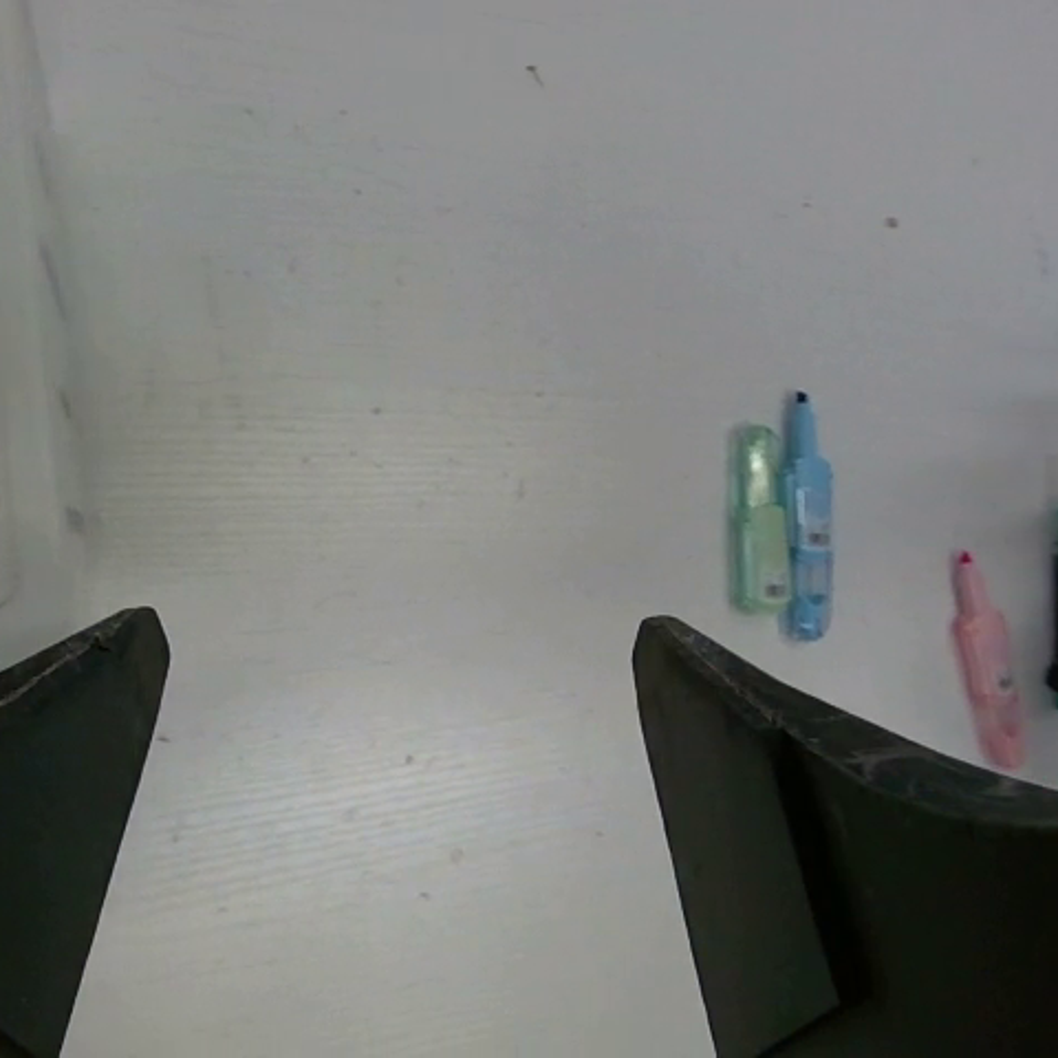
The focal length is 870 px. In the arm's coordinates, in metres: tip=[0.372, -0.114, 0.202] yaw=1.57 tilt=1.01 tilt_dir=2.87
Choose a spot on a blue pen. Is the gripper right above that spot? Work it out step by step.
Blue pen: pixel (807, 483)
Going straight down, the gripper lands at: (223, 615)
Gap right in the picture: about 0.261 m
Gap up in the picture: about 0.059 m
Picture right, in the arm's axes = (cos(yaw), sin(yaw)) = (cos(1.57), sin(1.57)) = (0.001, 1.000)
Picture up, in the arm's axes = (-sin(yaw), cos(yaw)) = (-1.000, 0.001)
Move = gap right * picture right + gap up * picture up = 0.261 * (0.001, 1.000) + 0.059 * (-1.000, 0.001) = (-0.059, 0.261) m
Goal = tip + move = (0.372, -0.114) + (-0.059, 0.261) = (0.313, 0.147) m
Distance to move = sqrt((-0.059)^2 + 0.261^2) = 0.268 m
Lined up (within 0.02 m)? 0.268 >= 0.02, so no
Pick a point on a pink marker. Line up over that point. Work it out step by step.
Pink marker: pixel (979, 629)
Going straight down, the gripper lands at: (223, 615)
Gap right in the picture: about 0.375 m
Gap up in the picture: about -0.010 m
Picture right, in the arm's axes = (cos(yaw), sin(yaw)) = (cos(1.57), sin(1.57)) = (0.001, 1.000)
Picture up, in the arm's axes = (-sin(yaw), cos(yaw)) = (-1.000, 0.001)
Move = gap right * picture right + gap up * picture up = 0.375 * (0.001, 1.000) + (-0.010) * (-1.000, 0.001) = (0.010, 0.375) m
Goal = tip + move = (0.372, -0.114) + (0.010, 0.375) = (0.382, 0.261) m
Distance to move = sqrt(0.010^2 + 0.375^2) = 0.375 m
Lined up before the move (within 0.02 m)? 0.375 >= 0.02, so no
